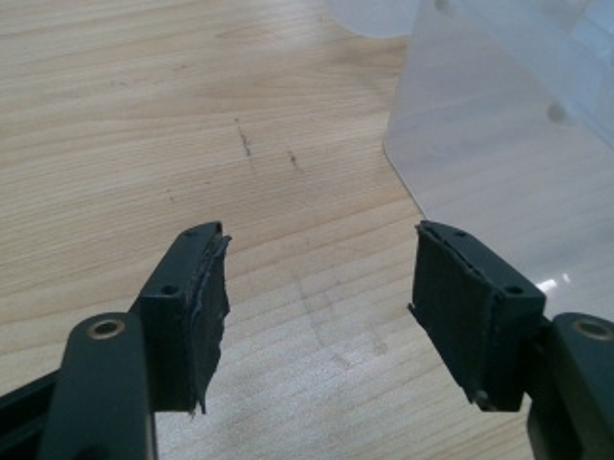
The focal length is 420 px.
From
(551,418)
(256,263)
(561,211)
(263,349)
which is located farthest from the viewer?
(256,263)

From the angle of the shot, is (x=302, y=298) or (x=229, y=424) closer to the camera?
(x=229, y=424)

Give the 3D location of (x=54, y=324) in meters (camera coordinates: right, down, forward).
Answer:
(-0.101, 0.038, 0.158)

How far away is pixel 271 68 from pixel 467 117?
0.140m

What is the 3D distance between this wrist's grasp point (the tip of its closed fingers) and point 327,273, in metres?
0.067

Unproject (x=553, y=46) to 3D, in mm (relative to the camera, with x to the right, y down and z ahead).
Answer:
(63, -47, 110)

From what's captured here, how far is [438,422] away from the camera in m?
0.150

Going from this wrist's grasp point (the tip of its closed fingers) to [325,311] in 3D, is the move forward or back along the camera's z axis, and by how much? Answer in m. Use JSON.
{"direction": "forward", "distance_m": 0.056}

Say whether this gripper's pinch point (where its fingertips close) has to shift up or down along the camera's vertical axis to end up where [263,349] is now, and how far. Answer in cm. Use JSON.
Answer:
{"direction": "down", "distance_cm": 3.9}

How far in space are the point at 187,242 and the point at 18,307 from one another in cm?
11.9

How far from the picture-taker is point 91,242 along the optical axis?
18.0cm

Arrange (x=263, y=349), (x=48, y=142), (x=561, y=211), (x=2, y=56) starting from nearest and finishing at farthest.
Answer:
(x=561, y=211), (x=263, y=349), (x=48, y=142), (x=2, y=56)

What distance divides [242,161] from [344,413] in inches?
4.97

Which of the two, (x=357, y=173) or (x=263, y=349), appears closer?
(x=263, y=349)

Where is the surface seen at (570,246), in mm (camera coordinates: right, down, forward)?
(80, 5, 133)

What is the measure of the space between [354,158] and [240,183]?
0.196ft

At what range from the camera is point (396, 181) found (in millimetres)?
210

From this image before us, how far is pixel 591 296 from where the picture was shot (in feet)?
0.445

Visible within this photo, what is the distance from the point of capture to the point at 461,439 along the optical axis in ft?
0.483

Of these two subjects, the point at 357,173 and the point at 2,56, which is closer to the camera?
the point at 357,173

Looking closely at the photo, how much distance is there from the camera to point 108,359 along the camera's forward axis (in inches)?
2.33

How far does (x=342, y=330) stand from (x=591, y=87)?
0.111 meters

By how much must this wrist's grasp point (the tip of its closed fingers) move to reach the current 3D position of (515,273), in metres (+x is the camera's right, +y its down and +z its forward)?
(0.037, 0.001, -0.034)

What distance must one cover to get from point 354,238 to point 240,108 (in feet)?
0.337

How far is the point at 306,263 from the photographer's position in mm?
181

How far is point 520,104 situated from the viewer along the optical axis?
13.0cm

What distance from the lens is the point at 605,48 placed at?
0.331 feet
